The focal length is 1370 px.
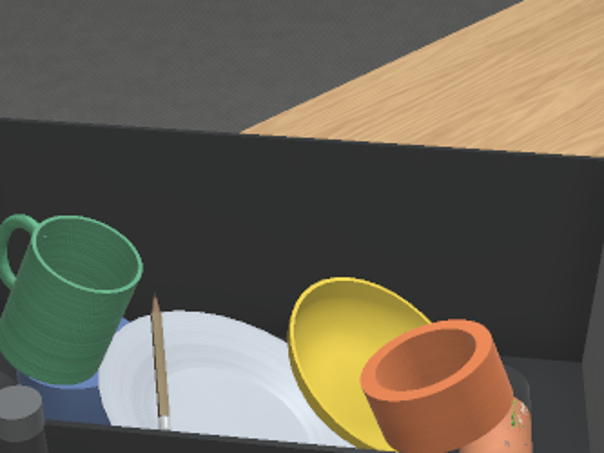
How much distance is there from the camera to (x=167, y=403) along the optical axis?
1038 millimetres

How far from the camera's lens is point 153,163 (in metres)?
1.225

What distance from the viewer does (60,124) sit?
1.213 metres

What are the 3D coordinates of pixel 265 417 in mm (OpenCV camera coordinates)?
(-29, 154, 1100)

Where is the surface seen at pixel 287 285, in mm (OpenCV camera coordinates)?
(-14, 55, 1281)

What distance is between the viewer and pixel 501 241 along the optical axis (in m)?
1.230

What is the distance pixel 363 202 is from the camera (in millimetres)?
1223

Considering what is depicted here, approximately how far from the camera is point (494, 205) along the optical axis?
1.211 m

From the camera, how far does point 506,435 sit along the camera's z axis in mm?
1114

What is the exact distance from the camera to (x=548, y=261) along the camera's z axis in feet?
4.056

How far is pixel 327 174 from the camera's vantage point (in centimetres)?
121.2
